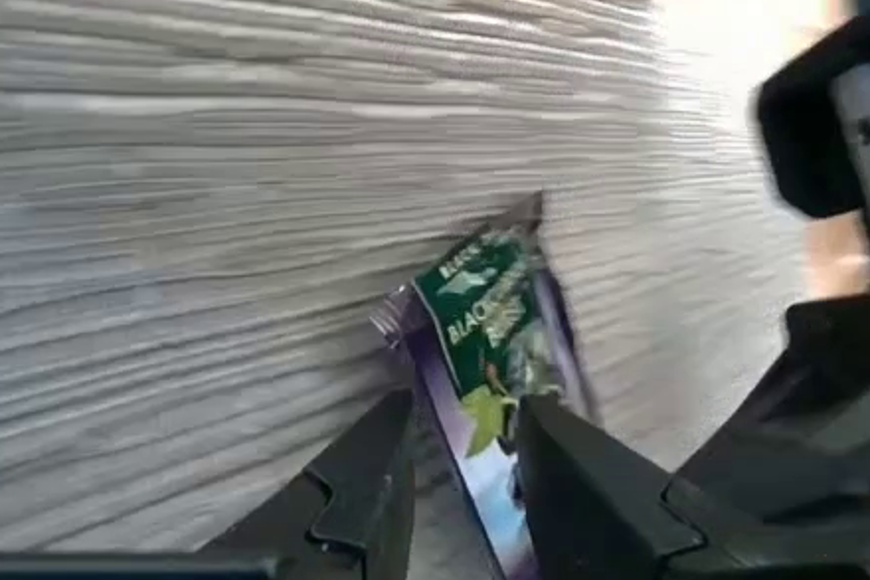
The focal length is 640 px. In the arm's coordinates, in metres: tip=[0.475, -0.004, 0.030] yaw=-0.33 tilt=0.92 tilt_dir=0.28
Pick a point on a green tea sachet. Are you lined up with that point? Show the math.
Green tea sachet: pixel (487, 339)
Spot straight below the gripper: (439, 425)
Offset right in the image ~ 0.015 m
Offset up in the image ~ 0.016 m
Image right, in the arm's axes = (cos(yaw), sin(yaw)) = (cos(-0.33), sin(-0.33)) = (0.946, -0.324)
Image up, in the arm's axes = (-sin(yaw), cos(yaw)) = (0.324, 0.946)
Move = offset right * image right + offset up * image up = 0.015 * (0.946, -0.324) + 0.016 * (0.324, 0.946) = (0.019, 0.010) m
Goal = tip + move = (0.475, -0.004) + (0.019, 0.010) = (0.494, 0.006) m
Length of the move = sqrt(0.019**2 + 0.010**2) = 0.021 m
Lined up (within 0.02 m)? 0.021 >= 0.02, so no
